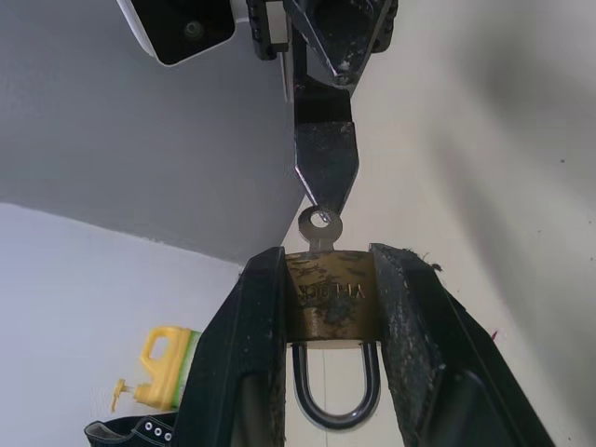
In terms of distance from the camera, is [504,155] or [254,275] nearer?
[254,275]

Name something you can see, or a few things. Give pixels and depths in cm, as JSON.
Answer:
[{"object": "brass padlock", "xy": [330, 298], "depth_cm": 8.8}]

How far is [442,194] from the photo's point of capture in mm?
263

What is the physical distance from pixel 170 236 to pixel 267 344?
830 millimetres

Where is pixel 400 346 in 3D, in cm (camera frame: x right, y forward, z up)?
(2.0, 7.1, -2.4)

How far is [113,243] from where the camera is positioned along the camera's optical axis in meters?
0.789

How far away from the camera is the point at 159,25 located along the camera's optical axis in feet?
0.449

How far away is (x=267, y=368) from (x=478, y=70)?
10.98 inches

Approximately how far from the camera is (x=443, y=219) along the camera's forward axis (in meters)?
0.254

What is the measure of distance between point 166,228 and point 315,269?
790 millimetres

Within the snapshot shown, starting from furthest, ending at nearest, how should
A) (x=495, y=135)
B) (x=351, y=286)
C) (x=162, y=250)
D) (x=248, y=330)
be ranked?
(x=162, y=250)
(x=495, y=135)
(x=351, y=286)
(x=248, y=330)

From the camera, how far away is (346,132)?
128 millimetres

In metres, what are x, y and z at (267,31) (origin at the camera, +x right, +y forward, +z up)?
(-0.011, 0.134, 0.072)

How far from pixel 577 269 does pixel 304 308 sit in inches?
5.21

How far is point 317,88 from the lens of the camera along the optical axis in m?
0.138

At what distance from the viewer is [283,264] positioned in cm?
8.8

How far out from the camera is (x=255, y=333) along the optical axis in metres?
0.062

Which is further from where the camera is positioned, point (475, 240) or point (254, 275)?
point (475, 240)
